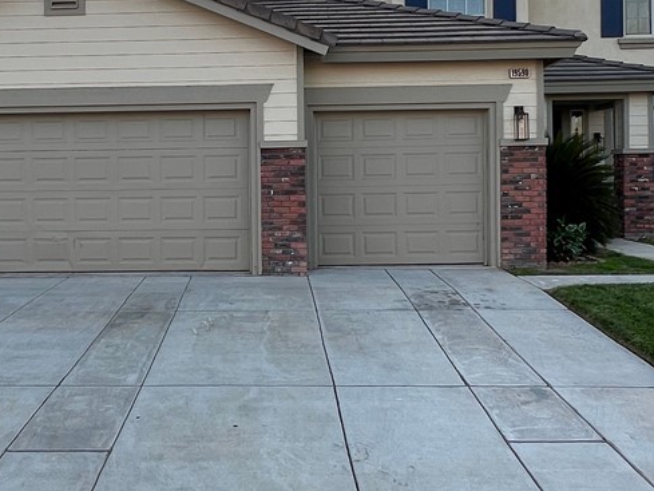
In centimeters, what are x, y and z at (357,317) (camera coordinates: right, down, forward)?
(30, 75, 796)

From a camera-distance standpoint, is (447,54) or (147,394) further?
(447,54)

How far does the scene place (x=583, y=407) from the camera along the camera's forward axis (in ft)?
18.6

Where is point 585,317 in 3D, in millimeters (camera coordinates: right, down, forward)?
(2643, 725, 8077)

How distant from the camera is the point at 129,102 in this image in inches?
396

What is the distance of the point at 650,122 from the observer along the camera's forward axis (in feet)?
52.3

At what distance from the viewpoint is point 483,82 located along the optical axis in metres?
11.1

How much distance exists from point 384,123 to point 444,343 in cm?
473

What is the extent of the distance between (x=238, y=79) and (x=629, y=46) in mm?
11961

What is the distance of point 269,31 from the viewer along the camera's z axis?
10006mm

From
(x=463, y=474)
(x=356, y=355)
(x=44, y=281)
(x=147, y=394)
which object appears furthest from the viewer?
(x=44, y=281)

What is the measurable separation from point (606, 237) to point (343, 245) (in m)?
4.47

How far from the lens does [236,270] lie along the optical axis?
34.4 ft

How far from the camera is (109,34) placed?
32.8ft

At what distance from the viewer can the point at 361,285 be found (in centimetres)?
963

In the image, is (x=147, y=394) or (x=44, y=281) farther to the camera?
(x=44, y=281)

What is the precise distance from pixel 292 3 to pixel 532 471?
10058 mm

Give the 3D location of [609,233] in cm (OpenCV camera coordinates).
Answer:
(451, -24, 1252)

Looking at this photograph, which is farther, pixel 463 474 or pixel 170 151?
pixel 170 151

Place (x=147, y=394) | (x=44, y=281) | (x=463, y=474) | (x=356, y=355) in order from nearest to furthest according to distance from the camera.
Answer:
1. (x=463, y=474)
2. (x=147, y=394)
3. (x=356, y=355)
4. (x=44, y=281)

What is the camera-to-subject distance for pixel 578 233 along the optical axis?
1184 cm

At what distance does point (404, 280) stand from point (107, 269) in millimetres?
4202

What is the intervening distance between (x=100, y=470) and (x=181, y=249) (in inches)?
245
